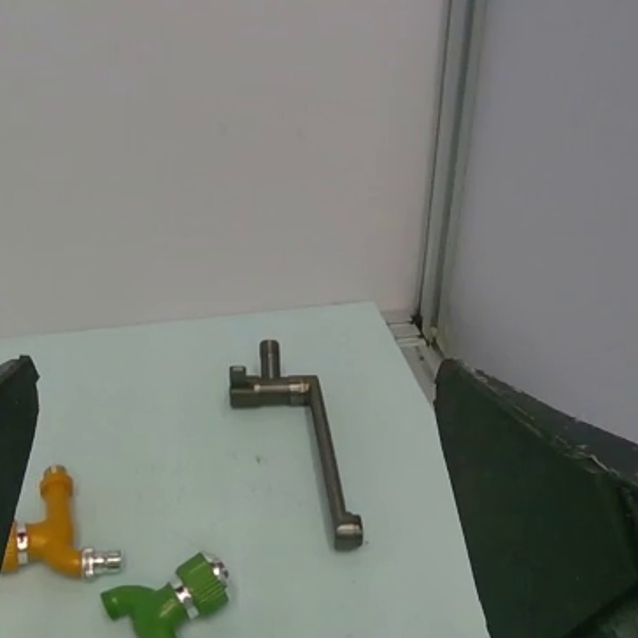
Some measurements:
[request] Would the orange faucet seen at (44, 540) be right of centre in a horizontally flipped copy of this image?
Options: no | yes
[reply] yes
[request] If the orange faucet seen at (44, 540) is handed over to where the green faucet seen at (195, 593) sits, which way does it travel in the image, left or right?
Options: left | right
[reply] right
[request] If the camera turned toward the green faucet seen at (195, 593) and badly overshot, from which edge of the view would the green faucet seen at (195, 593) leave, left or right?
Options: left | right
[reply] right
